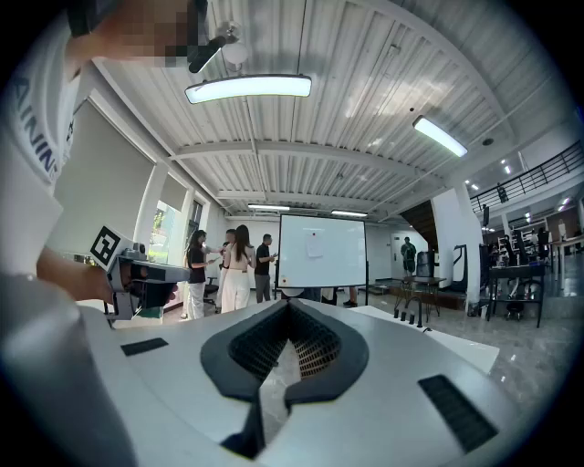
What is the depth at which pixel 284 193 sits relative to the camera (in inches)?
144.78

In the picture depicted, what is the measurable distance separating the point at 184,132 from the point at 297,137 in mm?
1825

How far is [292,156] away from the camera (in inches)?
90.67

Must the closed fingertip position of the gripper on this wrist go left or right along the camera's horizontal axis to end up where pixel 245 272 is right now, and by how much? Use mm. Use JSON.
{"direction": "left", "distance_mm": 596}

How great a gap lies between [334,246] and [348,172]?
5.973 feet

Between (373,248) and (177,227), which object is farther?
(373,248)

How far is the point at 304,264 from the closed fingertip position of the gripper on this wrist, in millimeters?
1592

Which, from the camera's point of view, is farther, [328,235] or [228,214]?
[228,214]

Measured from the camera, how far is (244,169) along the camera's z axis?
2.689 meters

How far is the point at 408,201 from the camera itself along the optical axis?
326.0 cm

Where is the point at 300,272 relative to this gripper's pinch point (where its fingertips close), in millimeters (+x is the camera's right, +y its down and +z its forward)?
(155, 442, 1515)

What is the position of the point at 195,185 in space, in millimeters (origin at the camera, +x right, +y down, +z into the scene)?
(-2239, -1111, 2874)

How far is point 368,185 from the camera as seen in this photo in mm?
3022

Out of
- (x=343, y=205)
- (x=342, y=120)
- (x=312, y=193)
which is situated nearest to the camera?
(x=342, y=120)

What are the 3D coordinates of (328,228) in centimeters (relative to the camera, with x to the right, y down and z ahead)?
(52.6, -4.0, 178.4)

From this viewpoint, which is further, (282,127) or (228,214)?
(228,214)

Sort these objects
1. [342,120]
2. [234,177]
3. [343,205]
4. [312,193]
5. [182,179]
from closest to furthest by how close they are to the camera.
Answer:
[342,120], [182,179], [234,177], [312,193], [343,205]

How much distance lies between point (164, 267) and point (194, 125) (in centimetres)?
242.8

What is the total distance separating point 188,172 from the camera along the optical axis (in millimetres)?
2371

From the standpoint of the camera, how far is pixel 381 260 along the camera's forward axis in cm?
488.0

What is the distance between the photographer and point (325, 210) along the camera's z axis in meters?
4.576

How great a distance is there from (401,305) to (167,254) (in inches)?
223.16

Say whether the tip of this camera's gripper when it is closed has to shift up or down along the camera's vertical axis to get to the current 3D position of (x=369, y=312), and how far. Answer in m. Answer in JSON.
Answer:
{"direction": "down", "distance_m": 0.870}

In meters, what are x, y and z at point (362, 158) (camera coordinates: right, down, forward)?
(1.259, -1.243, 2.005)

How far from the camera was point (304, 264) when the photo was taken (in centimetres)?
164.8

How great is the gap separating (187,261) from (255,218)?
296.7 centimetres

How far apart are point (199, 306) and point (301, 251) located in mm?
1775
